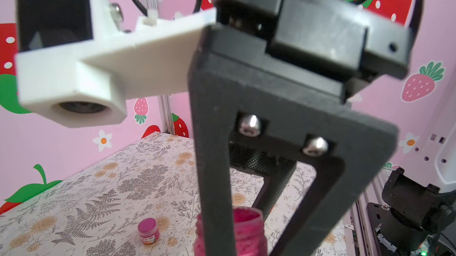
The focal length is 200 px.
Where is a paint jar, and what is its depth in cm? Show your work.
Position in the image: (148, 229)
Edge pixels: (145, 219), (152, 243)
Size in pixels = √((152 - 145)² + (243 - 219)²) = 25 px
Real size ≈ 4.3 cm
Distance = focal length × real size / size in pixels = 200 × 4.3 / 25 = 34.4 cm
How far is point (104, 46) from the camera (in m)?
0.075
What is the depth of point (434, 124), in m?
0.267
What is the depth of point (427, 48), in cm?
45.9
